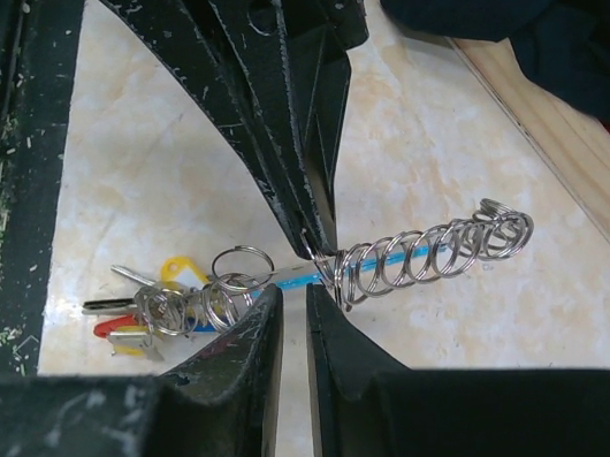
The spot at (56, 324) sits 0.26 meters from the camera.
The camera's distance to the spot at (490, 28) comes out to 0.35 meters.
Along the camera's viewing axis, the spot at (234, 311) is 0.18 meters out.
A straight line from the spot at (403, 38) to the spot at (490, 28) would be 0.07 meters long.
The spot at (419, 84) is at a depth of 0.38 meters.
Relative to the camera, the spot at (357, 227) sits at a depth of 0.33 meters.
Looking through the camera, the spot at (403, 38) is about 0.39 meters away.
The camera depth at the spot at (197, 378) is 0.07 meters.
